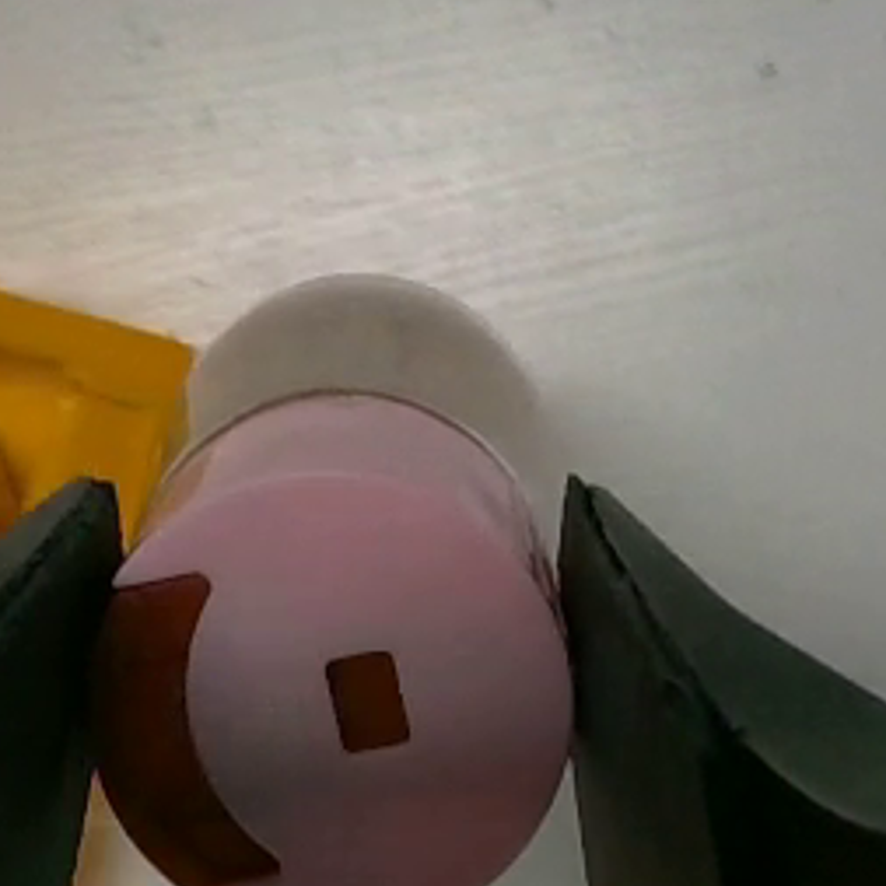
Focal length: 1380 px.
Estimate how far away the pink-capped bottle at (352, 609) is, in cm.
12.2
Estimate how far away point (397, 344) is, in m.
0.156
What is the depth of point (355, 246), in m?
0.314
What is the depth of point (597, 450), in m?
0.306
